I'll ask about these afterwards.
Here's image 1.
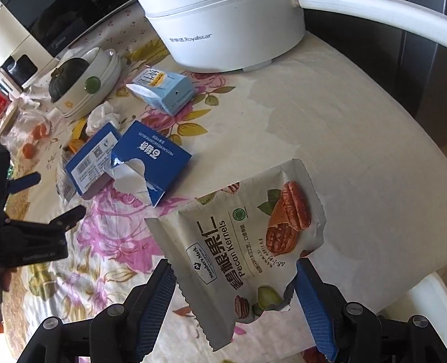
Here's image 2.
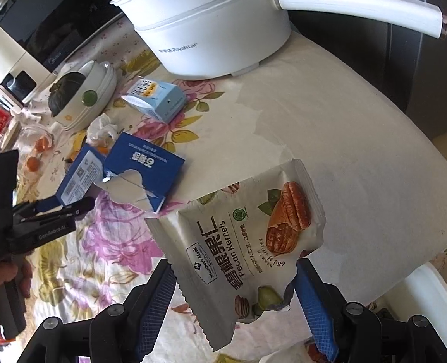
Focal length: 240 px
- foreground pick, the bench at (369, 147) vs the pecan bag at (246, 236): the pecan bag
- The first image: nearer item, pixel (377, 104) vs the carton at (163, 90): pixel (377, 104)
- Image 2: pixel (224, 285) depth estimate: 11.5 cm
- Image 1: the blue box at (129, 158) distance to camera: 24.4 cm
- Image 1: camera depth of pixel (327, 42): 49.7 cm
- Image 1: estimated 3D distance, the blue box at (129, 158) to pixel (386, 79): 44.2 cm
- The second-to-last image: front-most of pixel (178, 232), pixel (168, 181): pixel (178, 232)
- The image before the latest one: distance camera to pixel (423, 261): 13.1 cm
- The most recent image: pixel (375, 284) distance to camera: 14.2 cm
